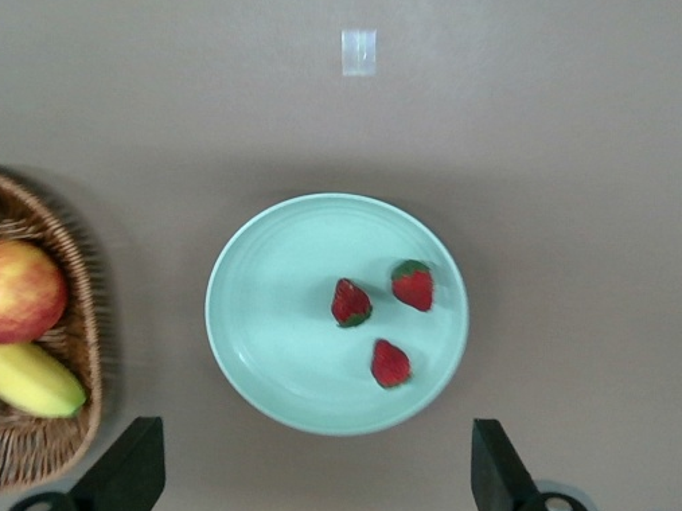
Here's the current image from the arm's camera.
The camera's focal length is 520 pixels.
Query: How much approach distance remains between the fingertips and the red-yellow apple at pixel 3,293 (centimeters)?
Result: 18.7 centimeters
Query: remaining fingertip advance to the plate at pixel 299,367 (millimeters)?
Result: 257 millimeters
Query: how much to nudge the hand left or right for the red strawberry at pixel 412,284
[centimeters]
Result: right: 5.4 centimeters
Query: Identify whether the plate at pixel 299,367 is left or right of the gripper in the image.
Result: left
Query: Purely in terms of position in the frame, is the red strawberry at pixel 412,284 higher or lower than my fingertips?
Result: higher
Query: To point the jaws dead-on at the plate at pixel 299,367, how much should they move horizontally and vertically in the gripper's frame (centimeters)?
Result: left: 3.4 centimeters and down: 7.1 centimeters
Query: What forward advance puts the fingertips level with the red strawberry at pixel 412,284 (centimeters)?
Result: 22.2 centimeters
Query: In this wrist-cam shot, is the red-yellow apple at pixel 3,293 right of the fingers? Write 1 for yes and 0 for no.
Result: 0
